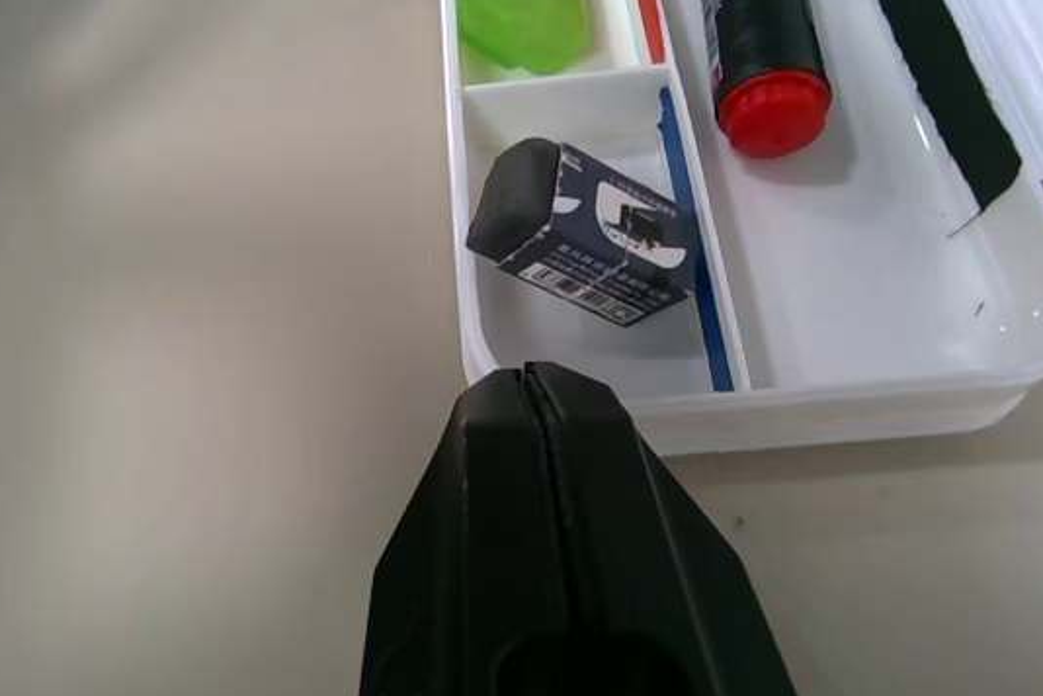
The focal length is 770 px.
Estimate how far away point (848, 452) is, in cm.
10.9
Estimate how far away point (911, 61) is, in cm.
13.2
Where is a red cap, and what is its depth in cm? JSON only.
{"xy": [774, 114], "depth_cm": 12.1}
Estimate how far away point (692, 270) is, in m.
0.110
